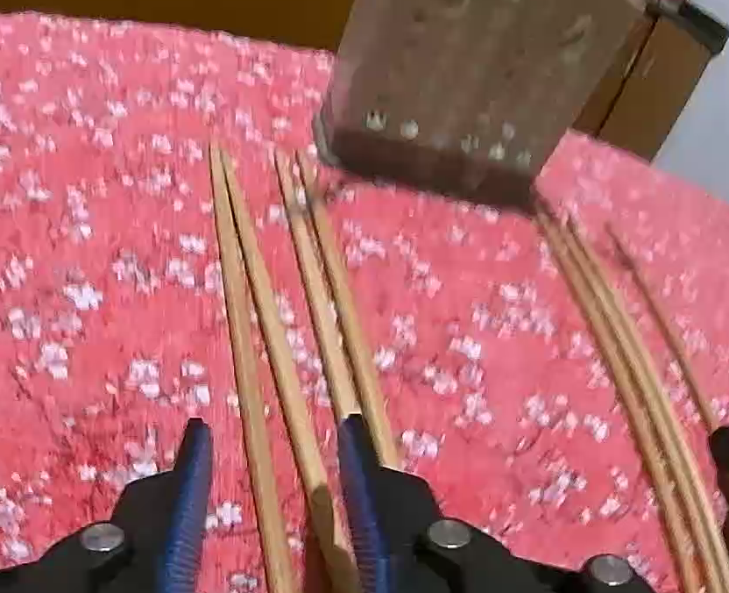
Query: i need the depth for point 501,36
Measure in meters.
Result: About 0.231 m.
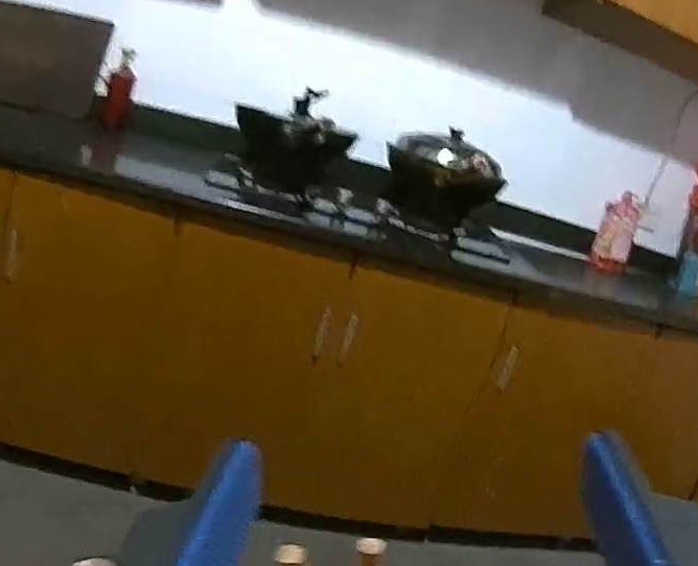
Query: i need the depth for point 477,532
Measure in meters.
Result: About 1.686 m.
